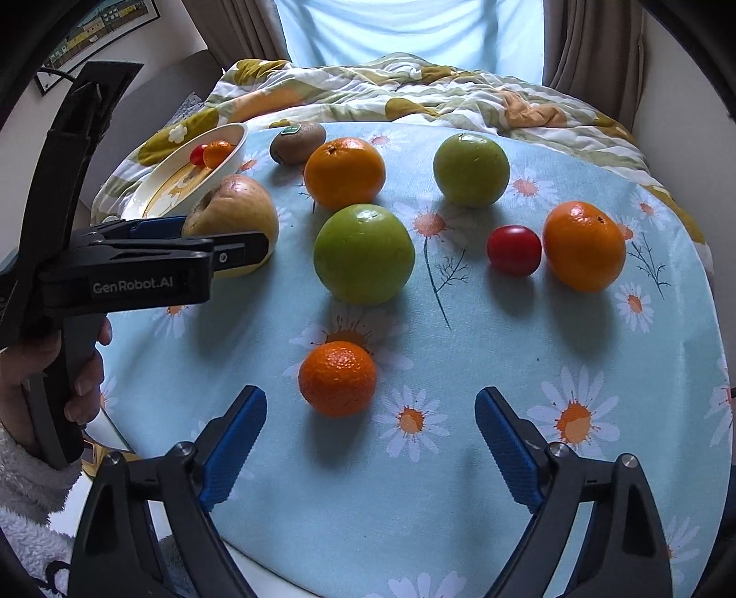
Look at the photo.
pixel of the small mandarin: x=338, y=377
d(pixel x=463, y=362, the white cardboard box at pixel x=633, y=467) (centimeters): Can't see any white cardboard box
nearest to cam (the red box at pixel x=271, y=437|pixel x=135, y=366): Not in the image
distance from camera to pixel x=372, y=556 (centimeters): 10.0
